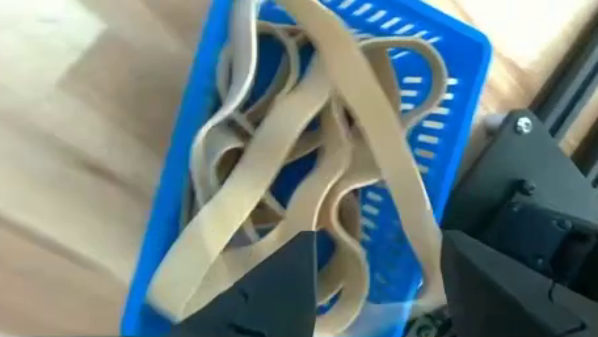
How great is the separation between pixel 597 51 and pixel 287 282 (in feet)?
0.890

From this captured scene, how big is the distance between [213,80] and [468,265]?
0.341ft

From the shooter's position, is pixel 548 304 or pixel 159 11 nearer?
pixel 548 304

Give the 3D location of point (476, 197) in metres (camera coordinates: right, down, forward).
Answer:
(0.099, 0.016, 0.225)

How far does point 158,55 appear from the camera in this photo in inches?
7.52

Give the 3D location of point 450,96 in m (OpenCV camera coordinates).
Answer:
(0.068, -0.032, 0.184)

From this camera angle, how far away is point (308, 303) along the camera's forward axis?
87mm

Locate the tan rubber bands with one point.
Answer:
[299,161]

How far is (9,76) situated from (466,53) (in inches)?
7.23

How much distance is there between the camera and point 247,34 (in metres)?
0.138

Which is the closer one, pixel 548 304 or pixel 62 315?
pixel 548 304

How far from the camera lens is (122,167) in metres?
0.194

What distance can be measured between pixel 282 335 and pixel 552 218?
173 millimetres

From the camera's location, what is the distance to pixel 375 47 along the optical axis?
17.4 cm

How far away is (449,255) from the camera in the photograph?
3.76 inches

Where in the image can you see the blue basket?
(214, 121)

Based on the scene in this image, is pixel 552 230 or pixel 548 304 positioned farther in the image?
pixel 552 230

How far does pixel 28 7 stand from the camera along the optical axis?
17.6cm

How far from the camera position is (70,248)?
0.193 meters
